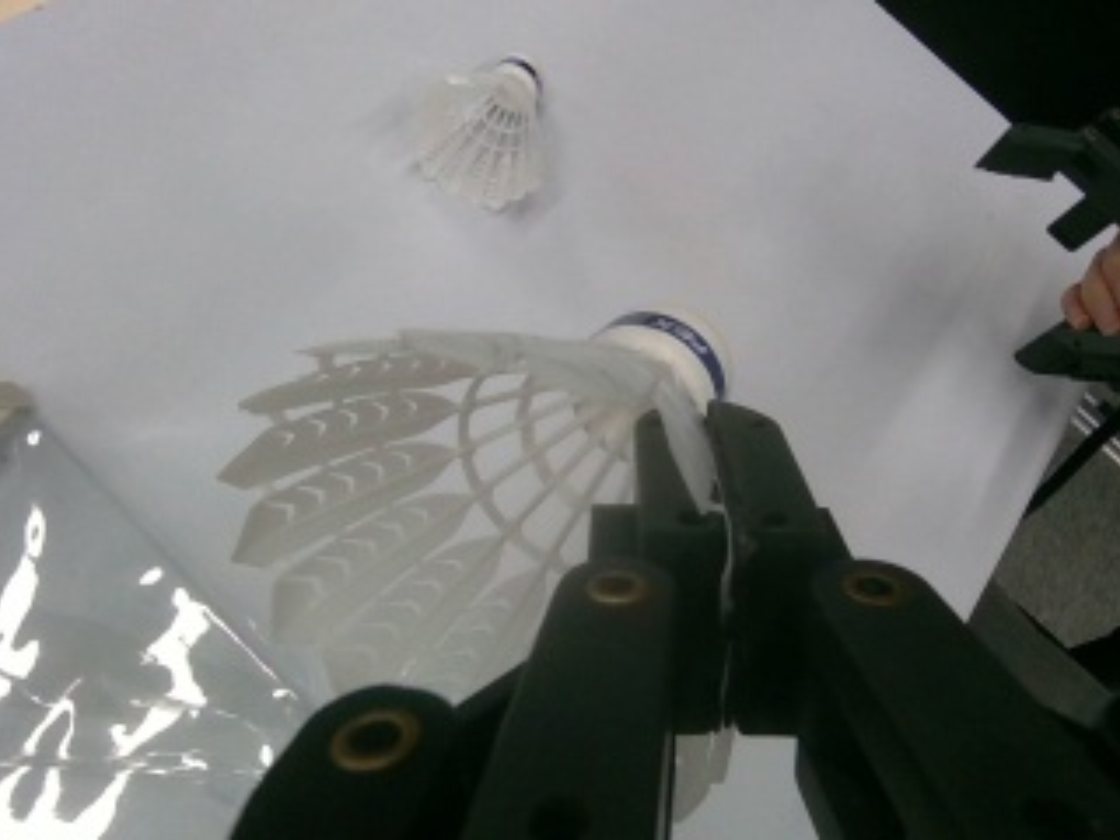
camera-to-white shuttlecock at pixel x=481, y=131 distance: 38 cm.
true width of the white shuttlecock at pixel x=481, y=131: 6 cm.
